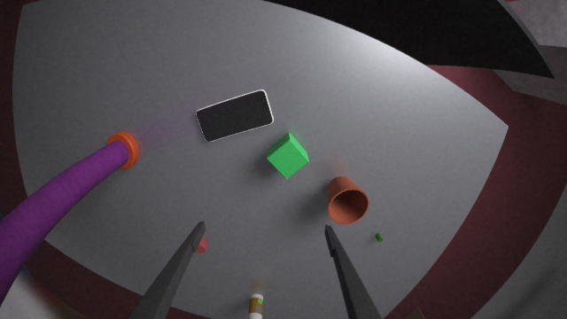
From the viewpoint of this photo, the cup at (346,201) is 477 millimeters away.
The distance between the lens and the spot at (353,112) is 424 millimeters.
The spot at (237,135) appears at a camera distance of 438 millimeters.
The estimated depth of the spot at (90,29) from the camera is 330 millimeters.
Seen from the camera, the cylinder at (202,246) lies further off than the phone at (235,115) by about 102 millimeters.
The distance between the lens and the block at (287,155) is 397 millimeters.
